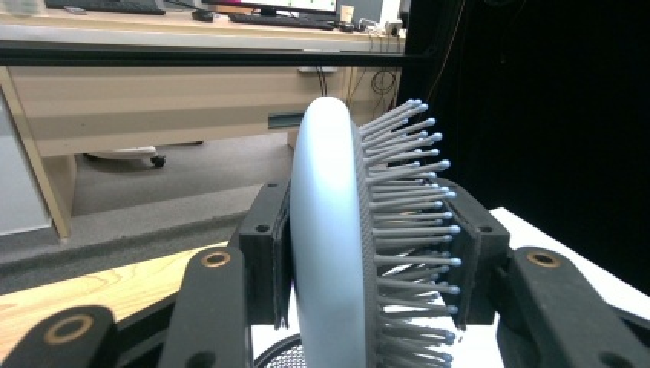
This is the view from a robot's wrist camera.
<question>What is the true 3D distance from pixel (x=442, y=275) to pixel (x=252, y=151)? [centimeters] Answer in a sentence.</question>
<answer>The distance separating pixel (x=442, y=275) and pixel (x=252, y=151) is roughly 200.1cm.</answer>
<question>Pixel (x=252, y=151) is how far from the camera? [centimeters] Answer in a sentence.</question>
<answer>Pixel (x=252, y=151) has a depth from the camera of 201.6cm.</answer>
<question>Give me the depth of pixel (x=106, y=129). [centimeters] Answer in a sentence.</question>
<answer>Relative to the camera, pixel (x=106, y=129) sits at a depth of 113.3cm.</answer>
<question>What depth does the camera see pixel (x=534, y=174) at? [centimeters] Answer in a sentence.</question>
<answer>Pixel (x=534, y=174) has a depth from the camera of 120.8cm.</answer>
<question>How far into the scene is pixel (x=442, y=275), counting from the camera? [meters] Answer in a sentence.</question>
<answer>In camera coordinates, pixel (x=442, y=275) has a depth of 0.085m.</answer>
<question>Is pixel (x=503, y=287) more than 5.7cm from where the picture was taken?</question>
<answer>yes</answer>
